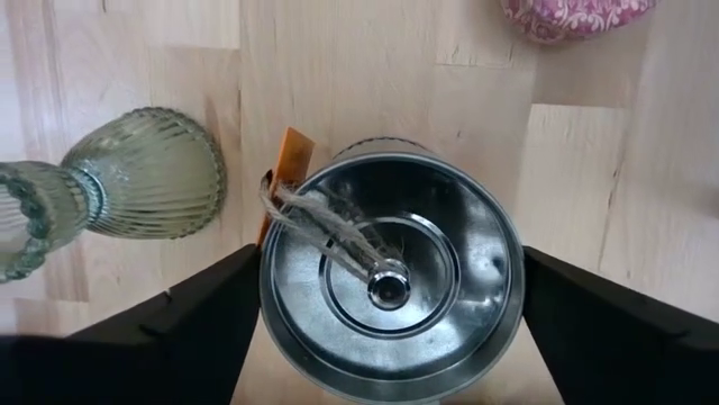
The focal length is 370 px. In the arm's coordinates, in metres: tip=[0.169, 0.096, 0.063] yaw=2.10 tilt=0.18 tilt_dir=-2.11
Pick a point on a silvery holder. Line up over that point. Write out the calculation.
Silvery holder: at (391, 276)
Going straight down, the gripper lands at: (392, 262)
Offset right in the image ≈ 0.000 m
Offset up in the image ≈ 0.001 m
Image right, in the arm's axes = (cos(yaw), sin(yaw)) = (cos(2.10), sin(2.10)) = (-0.505, 0.863)
Image up, in the arm's axes = (-sin(yaw), cos(yaw)) = (-0.863, -0.505)
Move = offset right · image right + offset up · image up = 0.000 · (-0.505, 0.863) + 0.001 · (-0.863, -0.505) = (-0.001, -0.001) m
Target = tip + move = (0.169, 0.096) + (-0.001, -0.001) = (0.168, 0.095) m
Distance to move = √((-0.001)² + (-0.001)²) = 0.001 m
Already lined up (within 0.02 m)? 0.001 < 0.02, so yes
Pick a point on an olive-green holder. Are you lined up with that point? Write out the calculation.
Olive-green holder: at (142, 174)
Going straight down, the gripper lands at: (392, 262)
Offset right in the image ≈ -0.104 m
Offset up in the image ≈ 0.020 m
Image right, in the arm's axes = (cos(yaw), sin(yaw)) = (cos(2.10), sin(2.10)) = (-0.505, 0.863)
Image up, in the arm's axes = (-sin(yaw), cos(yaw)) = (-0.863, -0.505)
Move = offset right · image right + offset up · image up = -0.104 · (-0.505, 0.863) + 0.020 · (-0.863, -0.505) = (0.035, -0.100) m
Target = tip + move = (0.169, 0.096) + (0.035, -0.100) = (0.204, -0.004) m
Distance to move = √(0.035² + (-0.100)²) = 0.106 m
Lined up (within 0.02 m)? 0.106 ≥ 0.02, so no
